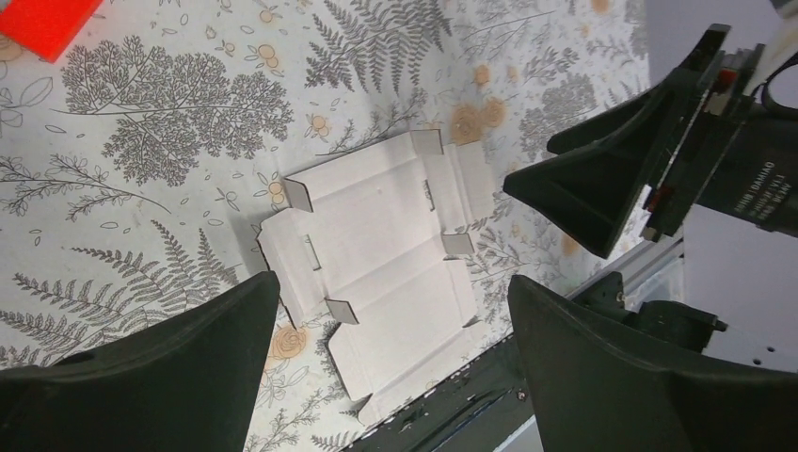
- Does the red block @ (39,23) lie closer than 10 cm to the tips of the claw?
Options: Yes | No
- No
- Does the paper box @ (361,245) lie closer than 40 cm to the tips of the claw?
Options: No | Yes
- Yes
